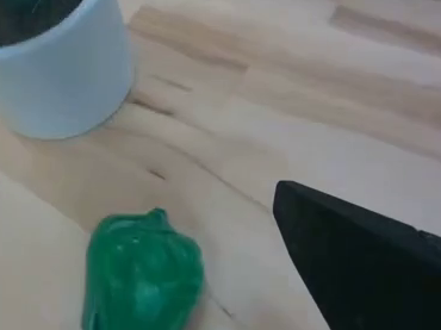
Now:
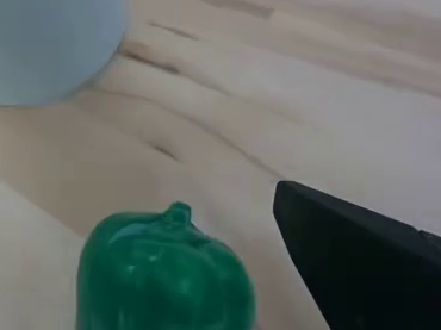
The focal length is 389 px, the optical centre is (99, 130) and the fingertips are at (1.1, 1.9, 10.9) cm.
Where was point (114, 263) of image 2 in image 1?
[108, 245]
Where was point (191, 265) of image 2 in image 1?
[158, 246]
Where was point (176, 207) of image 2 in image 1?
[155, 211]
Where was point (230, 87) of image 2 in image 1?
[212, 127]
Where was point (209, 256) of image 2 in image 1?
[171, 241]
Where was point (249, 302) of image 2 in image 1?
[199, 274]
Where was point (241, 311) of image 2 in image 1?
[191, 278]
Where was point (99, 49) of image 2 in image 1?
[111, 98]
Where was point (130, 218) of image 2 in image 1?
[121, 217]
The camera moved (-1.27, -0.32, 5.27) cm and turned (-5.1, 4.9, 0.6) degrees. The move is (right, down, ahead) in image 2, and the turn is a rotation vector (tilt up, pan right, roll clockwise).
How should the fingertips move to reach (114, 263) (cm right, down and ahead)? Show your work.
In image 1: (108, 245)
Lens distortion: small
With the camera's turn undone = (108, 245) rotated by (5.1, -4.9, -0.6) degrees = (76, 208)
Shift in y = 208 - 263 = -55 px
Pixels from centre = 208 - 130 = 78 px
Depth = (focal length * move down - pixels from centre * move ahead) / shift = (389 * (-0.32) - 78 * 5.27) / (-55) = (-124.48 - 411.06) / (-55) = -535.54 / (-55) = 9.7 cm
Right of the camera = (x - centre x) * depth / focal length = (114 - 99) * 9.7 / 389 = 0.4 cm
Down from the camera = (y - centre y) * depth / focal length = (263 - 130) * 9.7 / 389 = 3.3 cm
From the fingertips = (right, down, depth) - fingertips = (0.4, 3.3, 9.7) - (1.1, 1.9, 10.9) = (-0.7, 1.4, -1.2) cm
If I closed now, would that point be between the fingertips? yes
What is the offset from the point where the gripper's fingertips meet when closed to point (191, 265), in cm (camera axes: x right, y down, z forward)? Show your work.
In image 1: (158, 246)
Lens distortion: small
With the camera's turn undone = (158, 246) rotated by (5.1, -4.9, -0.6) degrees = (124, 208)
Shift in x = 124 - 191 = -67 px
Pixels from centre = 124 - 99 = 25 px
Depth = (focal length * move right - pixels from centre * move ahead) / shift = (389 * (-1.27) - 25 * 5.27) / (-67) = (-494.03 - 131.75) / (-67) = -625.78 / (-67) = 9.3 cm
Right of the camera = (x - centre x) * depth / focal length = (191 - 99) * 9.3 / 389 = 2.2 cm
Down from the camera = (y - centre y) * depth / focal length = (265 - 130) * 9.3 / 389 = 3.2 cm
From the fingertips = (right, down, depth) - fingertips = (2.2, 3.2, 9.3) - (1.1, 1.9, 10.9) = (1.1, 1.3, -1.6) cm
If I closed now, would that point be between the fingertips? yes
